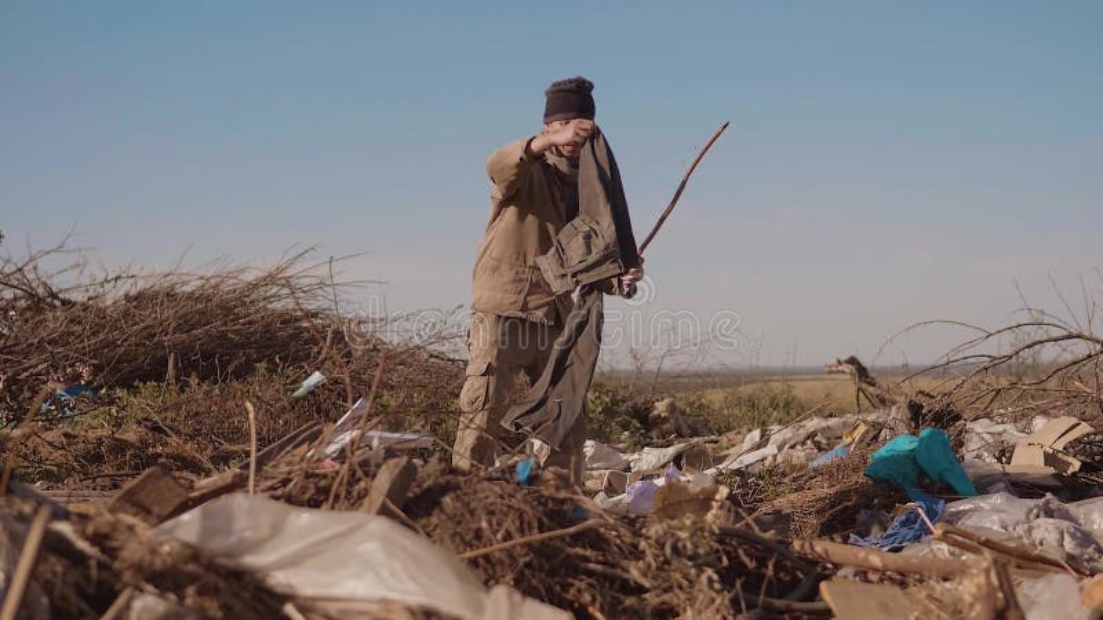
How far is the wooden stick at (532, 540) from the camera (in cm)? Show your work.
Endpoints: (461, 559), (605, 521)
Actual size ≈ 38.4 cm
Size in pixels = √((605 − 461)² + (559 − 521)²) = 149 px
Focal length ≈ 1010 px
Depth = focal length × actual size / size in pixels = 1010 × 38.4 / 149 = 260.3 cm
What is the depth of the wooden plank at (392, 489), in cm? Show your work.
Endpoints: (406, 456), (375, 514)
Actual size ≈ 18.0 cm
Size in pixels = √((406 − 375)² + (514 − 456)²) = 66 px
Depth = focal length × actual size / size in pixels = 1010 × 18.0 / 66 = 275.5 cm
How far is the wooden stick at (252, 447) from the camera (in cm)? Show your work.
Endpoints: (250, 401), (253, 495)
Actual size ≈ 25.8 cm
Size in pixels = √((253 − 250)² + (495 − 401)²) = 94 px
Depth = focal length × actual size / size in pixels = 1010 × 25.8 / 94 = 277.2 cm
